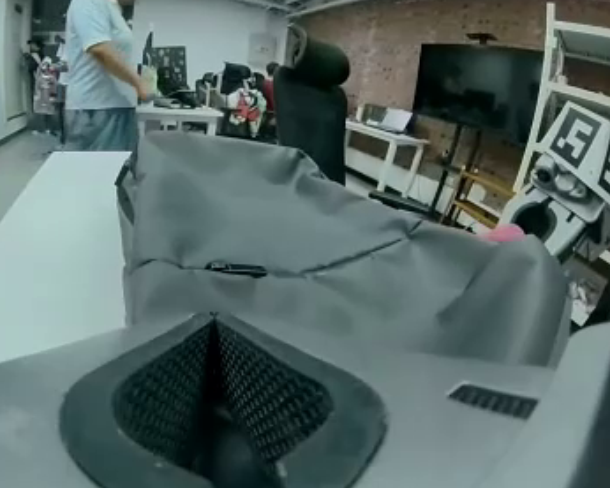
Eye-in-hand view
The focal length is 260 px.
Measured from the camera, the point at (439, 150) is 287 centimeters away.
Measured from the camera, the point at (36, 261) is 18 centimeters away.
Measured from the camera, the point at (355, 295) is 20 centimeters away.
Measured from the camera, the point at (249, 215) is 25 centimeters away.
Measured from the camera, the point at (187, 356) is 9 centimeters away.
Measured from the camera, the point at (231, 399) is 10 centimeters away.
